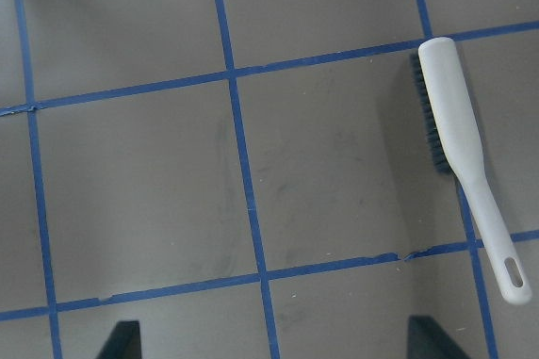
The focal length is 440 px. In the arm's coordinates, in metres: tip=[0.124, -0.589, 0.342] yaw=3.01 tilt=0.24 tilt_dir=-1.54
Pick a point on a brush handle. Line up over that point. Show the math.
Brush handle: at (508, 270)
Going straight down, the gripper lands at: (264, 263)
Gap right in the image ≈ 0.233 m
Gap up in the image ≈ -0.006 m
Image right, in the arm's axes = (cos(yaw), sin(yaw)) = (cos(3.01), sin(3.01)) = (-0.991, 0.131)
Image up, in the arm's axes = (-sin(yaw), cos(yaw)) = (-0.131, -0.991)
Move = gap right × image right + gap up × image up = 0.233 × (-0.991, 0.131) + (-0.006) × (-0.131, -0.991) = (-0.230, 0.036) m
Goal = tip + move = (0.124, -0.589) + (-0.230, 0.036) = (-0.106, -0.553) m
Distance to move = √((-0.230)² + 0.036²) = 0.233 m
Lined up to begin with (within 0.02 m)? 0.233 ≥ 0.02, so no
